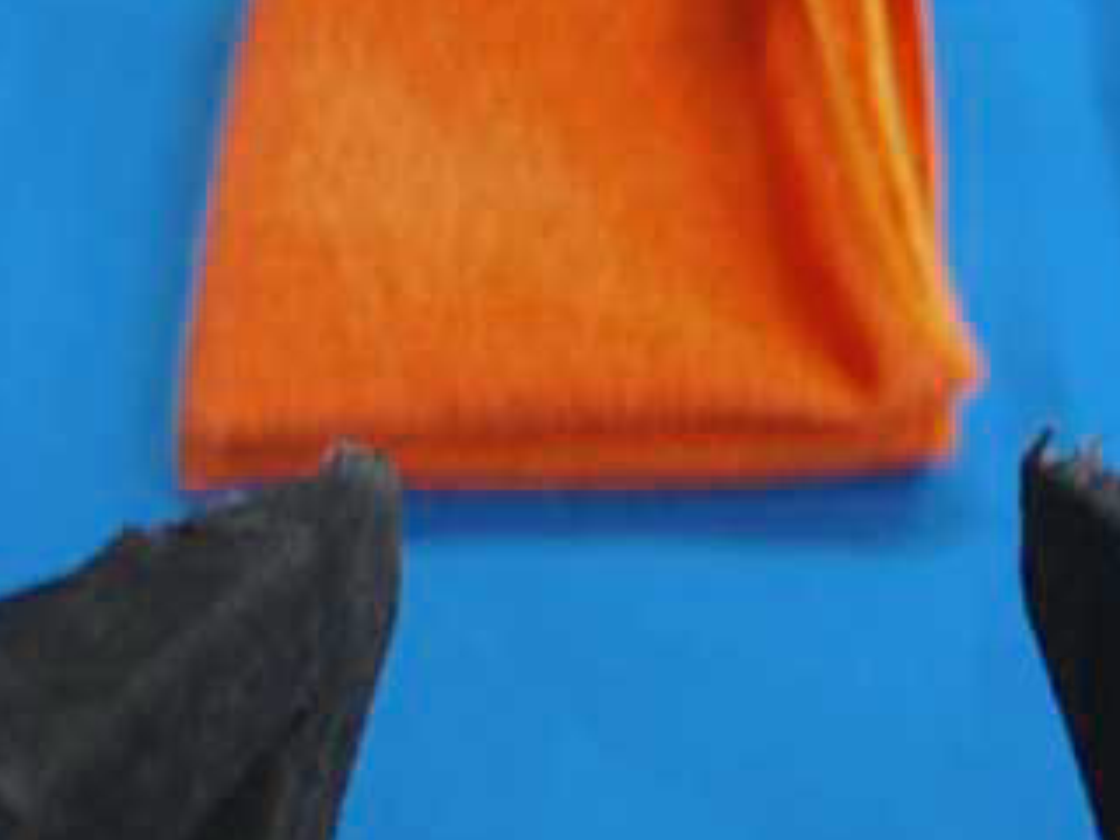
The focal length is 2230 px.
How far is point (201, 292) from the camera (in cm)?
41.6
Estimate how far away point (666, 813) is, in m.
0.37
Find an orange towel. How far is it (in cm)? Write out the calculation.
Pixel: (579, 190)
Edge pixels: (214, 175), (935, 165)
Apparent size = √((935 − 214)² + (175 − 165)²) = 721 px
True size ≈ 13.9 cm
Distance = focal length × true size / apparent size = 2230 × 13.9 / 721 = 43.0 cm
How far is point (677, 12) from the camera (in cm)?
45.3
